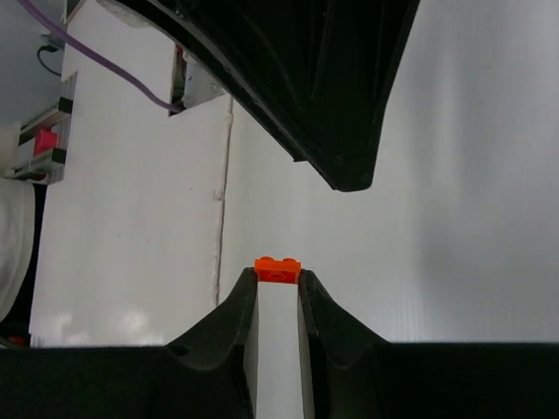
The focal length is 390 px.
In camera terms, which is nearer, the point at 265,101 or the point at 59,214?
the point at 265,101

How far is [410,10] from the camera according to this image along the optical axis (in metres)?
0.10

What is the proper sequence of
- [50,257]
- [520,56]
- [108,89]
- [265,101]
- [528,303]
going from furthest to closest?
[50,257] → [108,89] → [520,56] → [528,303] → [265,101]

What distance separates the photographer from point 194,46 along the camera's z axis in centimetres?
13.7

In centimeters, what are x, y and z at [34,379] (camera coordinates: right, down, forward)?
(-2.1, 1.4, 3.2)

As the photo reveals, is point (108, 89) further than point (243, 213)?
Yes

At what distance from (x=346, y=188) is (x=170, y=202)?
1.358 feet

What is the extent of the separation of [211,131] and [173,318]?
23.1 centimetres

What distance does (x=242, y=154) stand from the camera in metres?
0.43

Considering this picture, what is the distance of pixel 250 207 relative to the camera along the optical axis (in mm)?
410

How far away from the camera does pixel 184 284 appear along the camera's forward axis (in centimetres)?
46.2

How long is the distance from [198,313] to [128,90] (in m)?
0.41

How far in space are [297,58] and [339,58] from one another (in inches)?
0.50

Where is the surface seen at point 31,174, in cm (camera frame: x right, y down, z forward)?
(-57.4, -8.0, 90.1)

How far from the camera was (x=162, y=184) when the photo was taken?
52.9cm

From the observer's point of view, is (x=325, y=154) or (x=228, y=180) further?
(x=228, y=180)

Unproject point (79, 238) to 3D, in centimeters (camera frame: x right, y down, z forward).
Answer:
(-35.8, 5.1, 69.4)

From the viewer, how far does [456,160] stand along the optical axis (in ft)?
0.90

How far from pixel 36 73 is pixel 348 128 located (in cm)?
141.9

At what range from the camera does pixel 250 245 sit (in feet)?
1.32

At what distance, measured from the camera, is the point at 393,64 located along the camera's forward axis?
11.1cm

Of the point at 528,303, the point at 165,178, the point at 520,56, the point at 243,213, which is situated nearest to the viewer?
the point at 528,303

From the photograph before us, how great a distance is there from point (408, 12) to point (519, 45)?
209 mm
